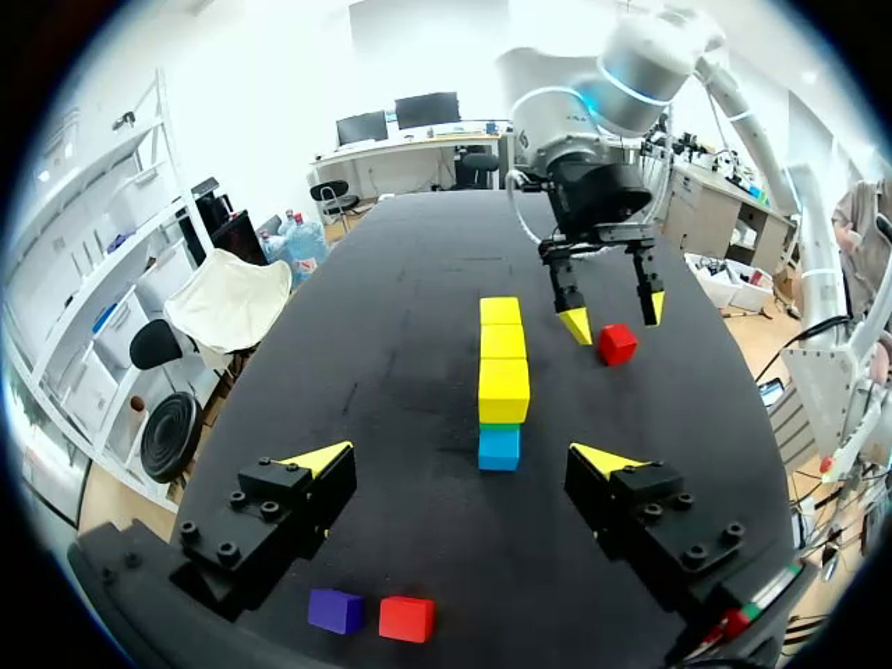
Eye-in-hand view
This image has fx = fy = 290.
1. Tell me the distance from the camera to the blue cube at pixel (x=499, y=442).
8.2 inches
2. How far apart are the blue cube at pixel (x=499, y=442) and the yellow cube at pixel (x=503, y=396) in real space, point to point?
2.2 inches
3. Would you mind estimating how wide the yellow cube at pixel (x=503, y=396) is?
1.2 inches
4. What's the distance to the yellow cube at pixel (x=503, y=396) from the camera position?
6.7 inches
5. How far away from the viewer does the red cube at pixel (x=618, y=342) sit?
10.5 inches
